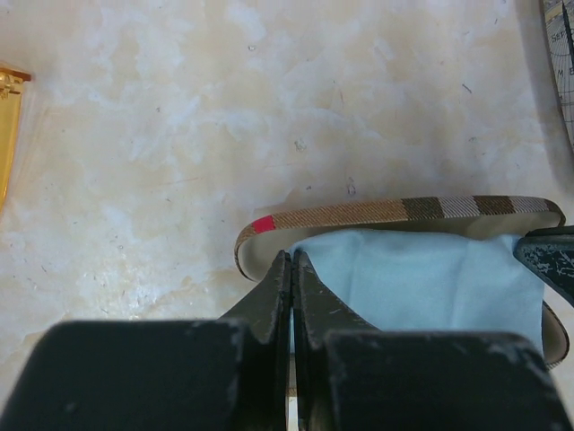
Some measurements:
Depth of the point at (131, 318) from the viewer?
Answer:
approximately 201 mm
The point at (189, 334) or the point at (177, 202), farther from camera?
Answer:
the point at (177, 202)
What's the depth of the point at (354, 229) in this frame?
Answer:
approximately 152 mm
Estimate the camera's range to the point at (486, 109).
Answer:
approximately 208 mm
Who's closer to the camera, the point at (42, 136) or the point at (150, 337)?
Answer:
the point at (150, 337)
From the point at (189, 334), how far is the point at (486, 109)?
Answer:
approximately 228 mm
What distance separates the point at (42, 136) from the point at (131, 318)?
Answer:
approximately 115 mm
